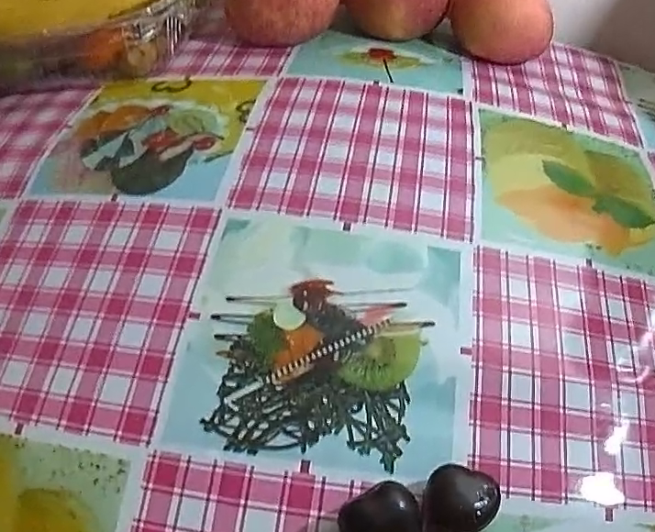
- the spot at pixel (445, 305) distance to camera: 24.3 cm
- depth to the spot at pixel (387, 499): 16.9 cm
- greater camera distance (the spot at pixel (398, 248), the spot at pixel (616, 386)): The spot at pixel (398, 248)
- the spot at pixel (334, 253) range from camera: 25.8 cm
